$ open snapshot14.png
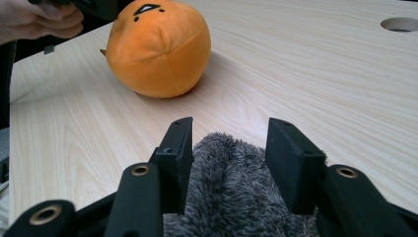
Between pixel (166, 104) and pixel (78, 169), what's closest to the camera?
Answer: pixel (78, 169)
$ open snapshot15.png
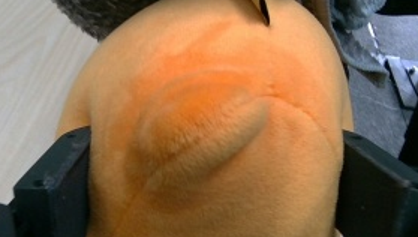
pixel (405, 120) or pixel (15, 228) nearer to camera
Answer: pixel (15, 228)
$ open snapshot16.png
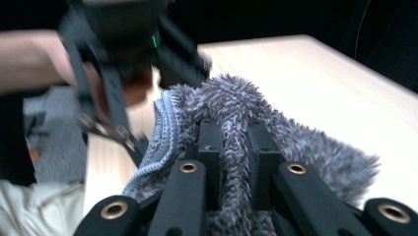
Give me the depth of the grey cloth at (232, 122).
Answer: 8.9 cm
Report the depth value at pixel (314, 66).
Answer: 50.9 cm
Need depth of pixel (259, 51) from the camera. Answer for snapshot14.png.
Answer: 32.2 cm
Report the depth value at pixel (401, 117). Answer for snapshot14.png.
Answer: 19.5 cm
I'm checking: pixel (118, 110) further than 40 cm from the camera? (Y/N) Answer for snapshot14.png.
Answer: N
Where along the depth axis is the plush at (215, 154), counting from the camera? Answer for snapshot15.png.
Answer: 6.6 cm
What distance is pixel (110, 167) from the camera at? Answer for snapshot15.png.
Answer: 7.6 cm
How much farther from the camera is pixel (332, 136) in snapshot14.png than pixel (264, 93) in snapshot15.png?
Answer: 12.4 cm
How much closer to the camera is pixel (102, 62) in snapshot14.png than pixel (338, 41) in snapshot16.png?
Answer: 108.8 cm
